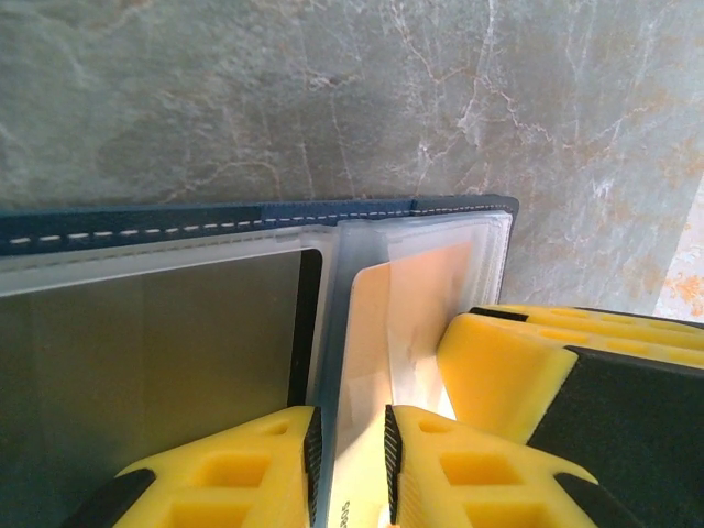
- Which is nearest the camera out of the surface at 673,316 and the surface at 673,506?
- the surface at 673,506
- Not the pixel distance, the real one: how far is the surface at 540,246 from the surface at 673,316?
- 0.448 metres
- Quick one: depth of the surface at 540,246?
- 0.180 metres
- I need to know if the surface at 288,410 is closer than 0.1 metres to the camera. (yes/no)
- yes
